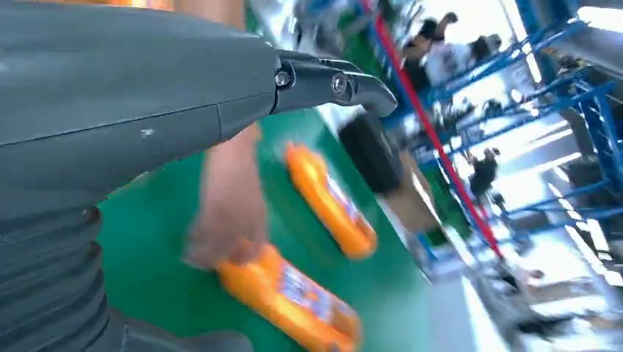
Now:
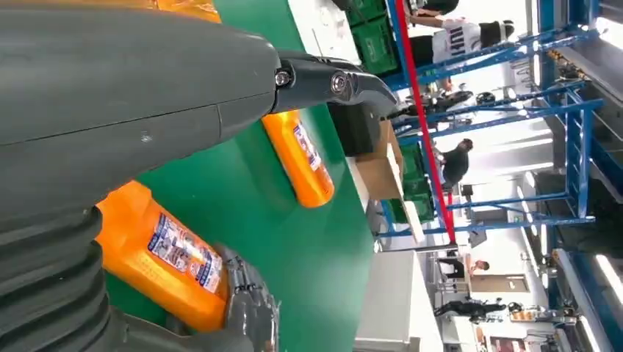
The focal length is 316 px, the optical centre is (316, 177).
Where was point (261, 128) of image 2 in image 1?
[295, 190]
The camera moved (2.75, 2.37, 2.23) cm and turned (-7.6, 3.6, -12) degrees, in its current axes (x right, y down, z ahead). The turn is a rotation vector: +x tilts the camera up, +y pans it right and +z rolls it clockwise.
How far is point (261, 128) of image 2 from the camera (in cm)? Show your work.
Same point in image 1: (295, 190)
Lens distortion: small
Without the rotation = (295, 190) rotated by (7.6, -3.6, 12) degrees = (277, 141)
Shift in x = 277 - 261 = 16 px
Pixels from centre = 277 - 316 = -39 px
Depth = (focal length · move right - pixels from centre · move ahead) / shift = (316 · 2.75 - (-39) · 2.23) / 16 = (869 - (-86.97)) / 16 = 955.97 / 16 = 59.7 cm
